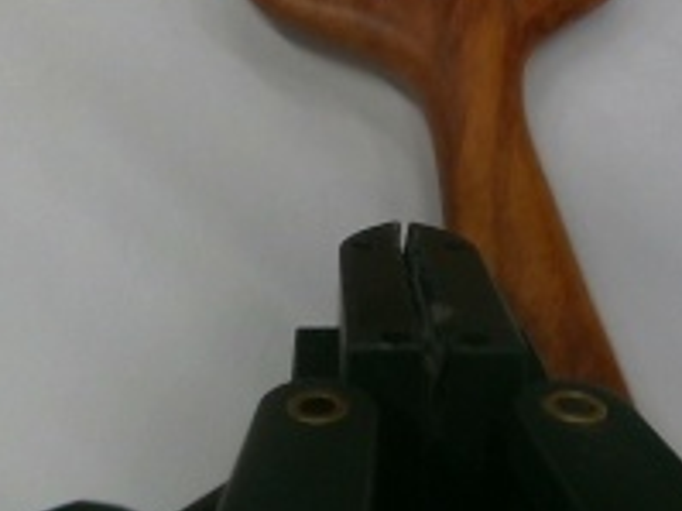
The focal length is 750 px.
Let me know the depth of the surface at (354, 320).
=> 8 centimeters
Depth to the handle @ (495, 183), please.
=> 13 centimeters
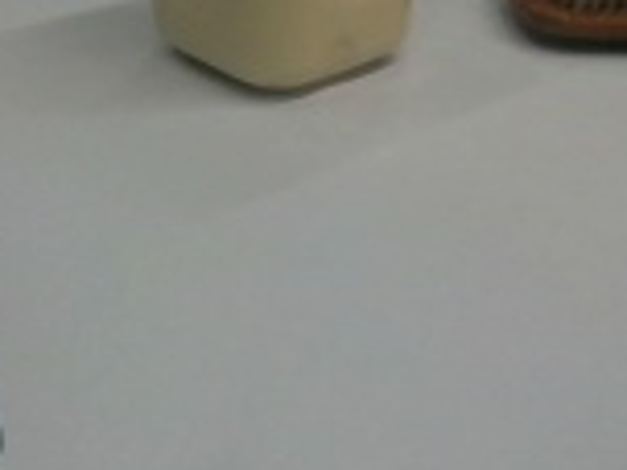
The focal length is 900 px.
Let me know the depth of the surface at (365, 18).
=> 34 centimeters
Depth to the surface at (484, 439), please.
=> 20 centimeters
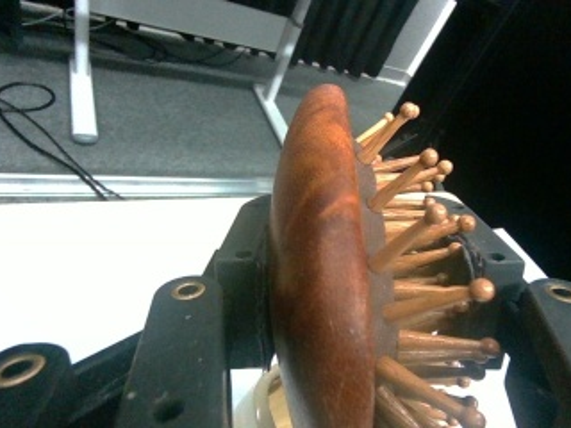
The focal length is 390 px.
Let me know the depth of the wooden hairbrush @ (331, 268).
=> 7 centimeters
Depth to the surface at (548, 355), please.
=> 6 centimeters
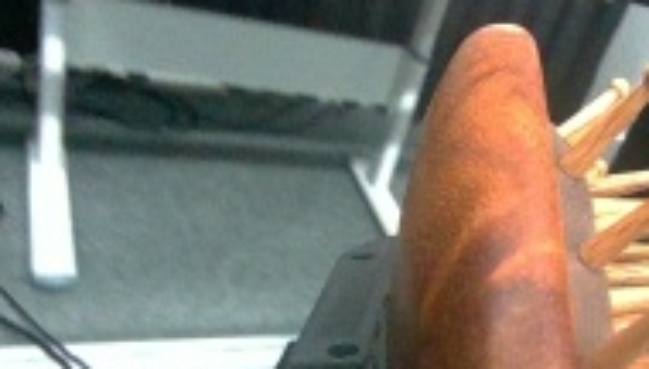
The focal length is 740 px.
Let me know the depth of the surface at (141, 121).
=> 197 centimeters
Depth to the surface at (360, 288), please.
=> 10 centimeters
